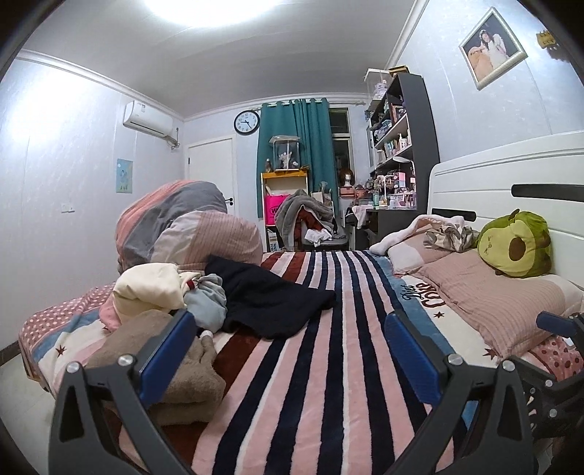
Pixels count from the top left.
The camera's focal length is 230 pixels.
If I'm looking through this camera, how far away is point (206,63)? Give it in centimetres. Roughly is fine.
Around 180 cm

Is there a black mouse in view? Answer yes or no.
No

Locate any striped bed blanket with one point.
(329,365)

